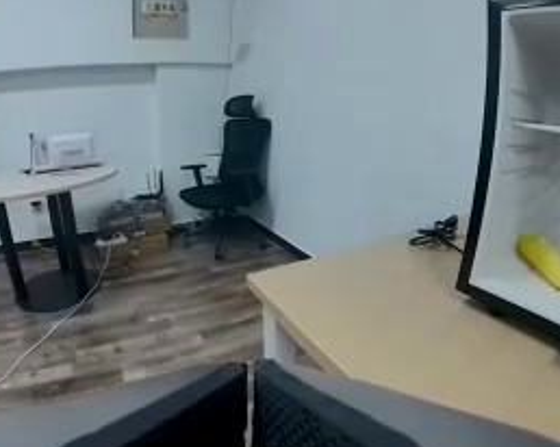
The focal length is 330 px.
Input: So which is further, the spot at 548,263 or the round table at 37,215? Reply in plain English.
Output: Looking at the spot at 548,263 and the round table at 37,215, the one further back is the round table.
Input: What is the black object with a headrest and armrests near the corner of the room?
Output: An office chair
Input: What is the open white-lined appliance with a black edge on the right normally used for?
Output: Keeping food and drinks cold
Input: Give me the depth of point 333,155. Reply in plain English.
Output: The z-distance from the camera to point 333,155 is 1.88 m.
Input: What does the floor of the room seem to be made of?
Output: It seems to be made of wood or wood-look planks.
